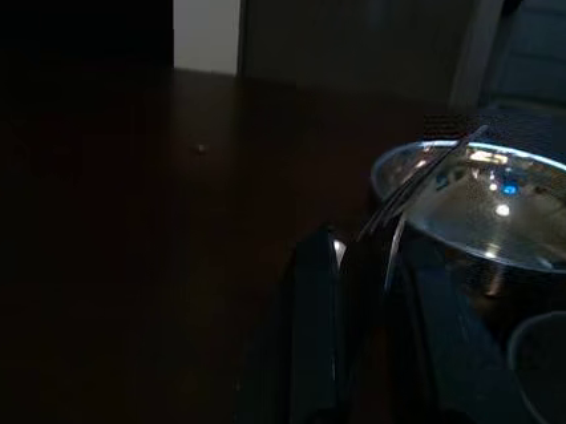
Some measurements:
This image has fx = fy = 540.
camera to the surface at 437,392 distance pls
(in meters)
Looks like 0.068 m.
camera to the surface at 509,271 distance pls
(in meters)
Looks like 0.273 m.
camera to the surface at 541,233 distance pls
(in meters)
Looks like 0.356 m.
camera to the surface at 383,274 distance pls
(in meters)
Looks like 0.087 m.
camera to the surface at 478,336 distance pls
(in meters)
Looks like 0.076 m.
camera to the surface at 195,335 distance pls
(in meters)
Looks like 0.285 m.
